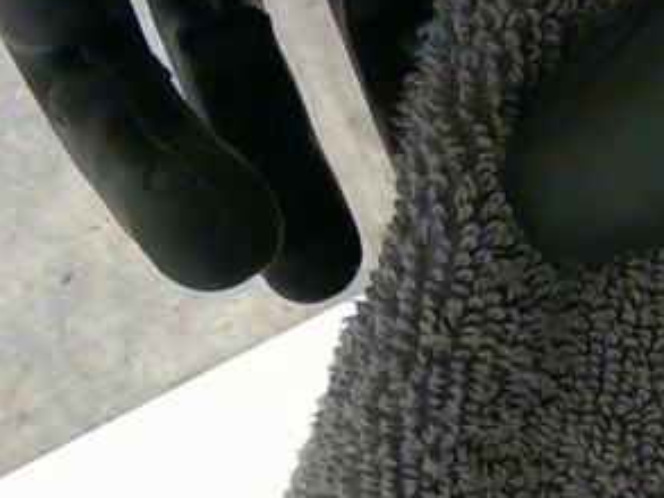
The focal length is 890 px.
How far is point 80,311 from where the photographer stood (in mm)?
622

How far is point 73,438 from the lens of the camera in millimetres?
625

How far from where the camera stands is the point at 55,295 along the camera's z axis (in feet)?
2.025

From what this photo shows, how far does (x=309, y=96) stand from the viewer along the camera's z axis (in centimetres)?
65.0

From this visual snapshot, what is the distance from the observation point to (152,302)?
0.633 m

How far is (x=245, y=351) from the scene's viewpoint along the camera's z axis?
2.123ft

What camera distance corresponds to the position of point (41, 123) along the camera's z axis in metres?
0.608

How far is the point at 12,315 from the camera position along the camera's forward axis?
0.612m

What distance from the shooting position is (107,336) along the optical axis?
0.627 m
